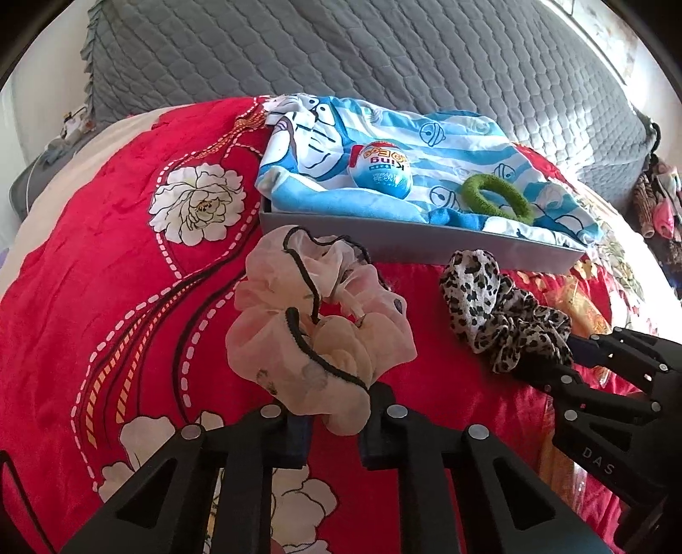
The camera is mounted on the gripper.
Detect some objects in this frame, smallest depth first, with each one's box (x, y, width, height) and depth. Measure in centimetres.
1. gray shallow box: [259, 198, 325, 76]; 16.0 cm
2. blue chocolate egg: [349, 142, 64, 57]; 17.3 cm
3. green fuzzy hair tie: [460, 174, 75, 51]; 21.5 cm
4. blue striped cloth: [257, 94, 344, 150]; 21.9 cm

